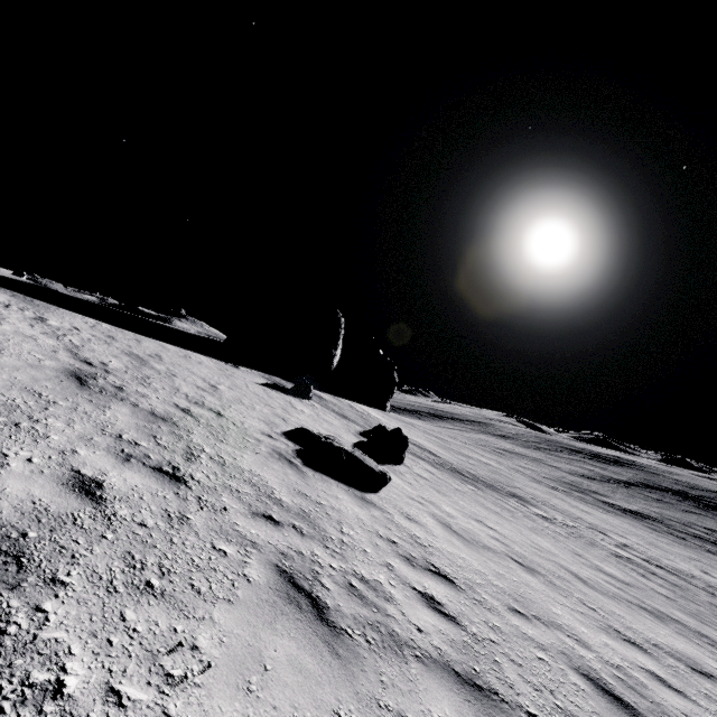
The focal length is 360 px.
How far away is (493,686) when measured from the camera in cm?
350

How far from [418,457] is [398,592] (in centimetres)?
1488

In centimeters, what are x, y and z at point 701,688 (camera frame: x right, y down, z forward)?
(556, 535, 581)

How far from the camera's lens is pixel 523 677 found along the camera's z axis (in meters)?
3.89

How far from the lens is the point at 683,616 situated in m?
10.1

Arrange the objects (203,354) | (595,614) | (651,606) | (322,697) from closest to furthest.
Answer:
1. (322,697)
2. (595,614)
3. (651,606)
4. (203,354)

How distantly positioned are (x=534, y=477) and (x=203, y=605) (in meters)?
33.0

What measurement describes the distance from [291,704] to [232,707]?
40 centimetres

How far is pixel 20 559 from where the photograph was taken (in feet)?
8.09

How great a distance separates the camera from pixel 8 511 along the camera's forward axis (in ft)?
9.25

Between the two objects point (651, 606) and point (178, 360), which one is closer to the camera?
point (651, 606)

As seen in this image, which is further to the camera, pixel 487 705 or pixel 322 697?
pixel 487 705

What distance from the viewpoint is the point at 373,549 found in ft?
17.1

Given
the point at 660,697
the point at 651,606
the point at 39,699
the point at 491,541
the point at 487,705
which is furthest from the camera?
the point at 651,606

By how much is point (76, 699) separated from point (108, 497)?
79.4 inches

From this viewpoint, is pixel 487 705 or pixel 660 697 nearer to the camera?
pixel 487 705

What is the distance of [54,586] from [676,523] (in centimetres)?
3918

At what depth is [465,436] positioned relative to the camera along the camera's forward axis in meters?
48.9

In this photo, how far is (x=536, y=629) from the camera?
17.3ft

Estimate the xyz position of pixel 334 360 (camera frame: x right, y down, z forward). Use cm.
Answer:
(-193, 13, 2872)

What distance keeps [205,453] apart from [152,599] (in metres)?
3.31

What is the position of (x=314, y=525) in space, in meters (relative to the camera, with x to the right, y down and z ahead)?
(-0.62, 2.36, 5.04)

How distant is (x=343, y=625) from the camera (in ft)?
10.9
